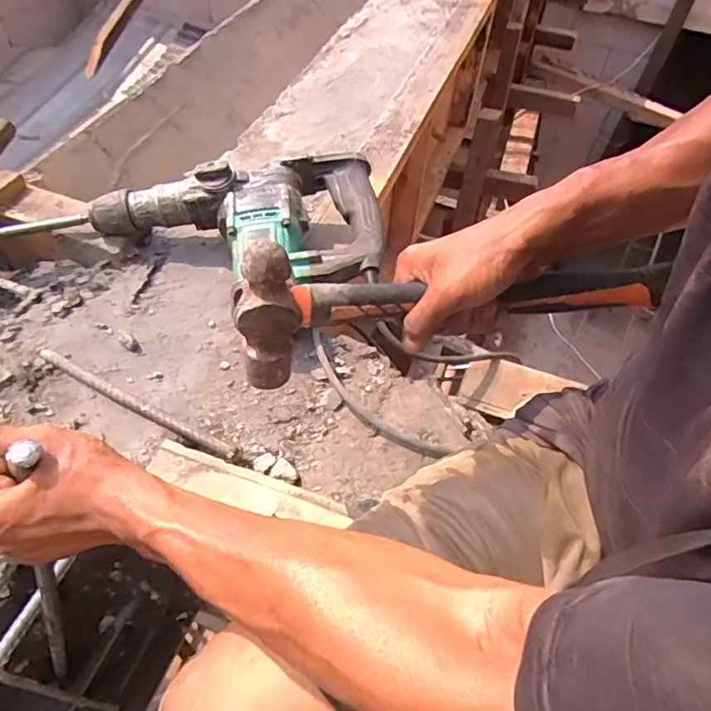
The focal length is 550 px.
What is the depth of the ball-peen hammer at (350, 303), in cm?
42.8
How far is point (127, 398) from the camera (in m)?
0.587
